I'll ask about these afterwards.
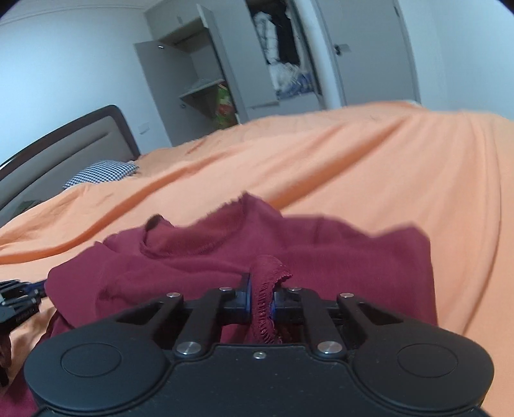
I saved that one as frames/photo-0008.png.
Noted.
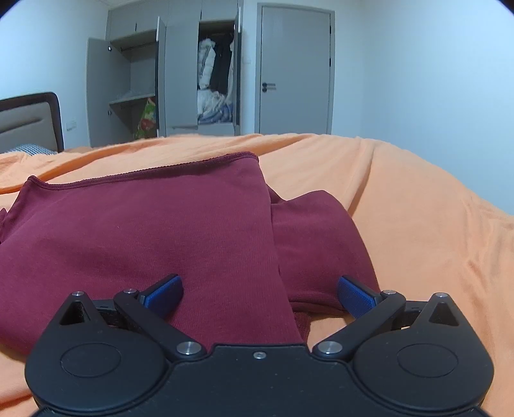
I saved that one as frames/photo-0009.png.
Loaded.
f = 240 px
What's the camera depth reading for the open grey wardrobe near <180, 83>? Somewhere near 2.17 m.
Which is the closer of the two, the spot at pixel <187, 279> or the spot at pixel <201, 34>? That would be the spot at pixel <187, 279>.
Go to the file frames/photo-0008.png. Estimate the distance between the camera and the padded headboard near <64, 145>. Looks like 1.19 m.
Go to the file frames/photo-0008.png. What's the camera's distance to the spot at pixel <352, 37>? Around 1.67 m.
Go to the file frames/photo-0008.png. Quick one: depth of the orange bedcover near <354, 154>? About 0.37 m from the camera.
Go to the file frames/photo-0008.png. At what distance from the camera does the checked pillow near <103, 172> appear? It's 1.25 m away.
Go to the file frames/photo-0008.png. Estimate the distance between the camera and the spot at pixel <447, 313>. It's about 0.12 m away.
